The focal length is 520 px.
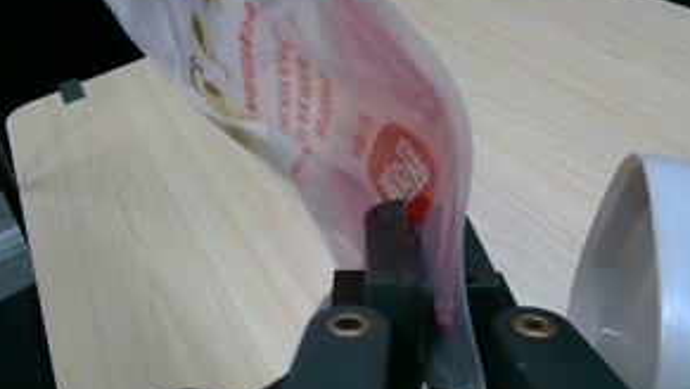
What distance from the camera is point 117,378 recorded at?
289 millimetres

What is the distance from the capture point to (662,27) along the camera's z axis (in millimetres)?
461

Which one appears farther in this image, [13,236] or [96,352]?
[13,236]

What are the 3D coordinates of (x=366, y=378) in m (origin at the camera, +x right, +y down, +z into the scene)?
(0.003, 0.022, 0.060)

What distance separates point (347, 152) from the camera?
15.3 centimetres

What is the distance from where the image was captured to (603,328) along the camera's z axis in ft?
0.483

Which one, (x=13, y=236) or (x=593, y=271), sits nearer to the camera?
(x=593, y=271)

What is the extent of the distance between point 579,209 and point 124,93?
432 mm

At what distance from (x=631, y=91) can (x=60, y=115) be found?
20.25 inches

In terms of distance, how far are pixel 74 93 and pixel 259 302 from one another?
14.09 inches

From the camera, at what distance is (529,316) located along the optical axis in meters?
0.072

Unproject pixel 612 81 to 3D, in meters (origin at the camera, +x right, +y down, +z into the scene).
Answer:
(0.219, -0.092, 0.413)

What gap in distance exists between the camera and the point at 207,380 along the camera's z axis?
0.279 m

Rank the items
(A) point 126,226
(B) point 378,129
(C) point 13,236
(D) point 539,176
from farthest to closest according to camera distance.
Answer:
(C) point 13,236 > (A) point 126,226 > (D) point 539,176 > (B) point 378,129

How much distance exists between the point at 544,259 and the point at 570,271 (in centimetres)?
1.6

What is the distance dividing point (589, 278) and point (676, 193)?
62 mm

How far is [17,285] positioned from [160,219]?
102.8 cm

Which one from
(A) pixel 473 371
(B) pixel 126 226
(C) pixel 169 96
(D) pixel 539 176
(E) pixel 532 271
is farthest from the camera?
(C) pixel 169 96

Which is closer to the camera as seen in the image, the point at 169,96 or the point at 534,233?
the point at 534,233

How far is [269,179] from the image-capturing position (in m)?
0.392

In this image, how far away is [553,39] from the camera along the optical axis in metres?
0.473

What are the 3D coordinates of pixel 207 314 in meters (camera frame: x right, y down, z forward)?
(-0.082, 0.072, 0.311)

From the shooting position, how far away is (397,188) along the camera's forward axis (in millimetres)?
129
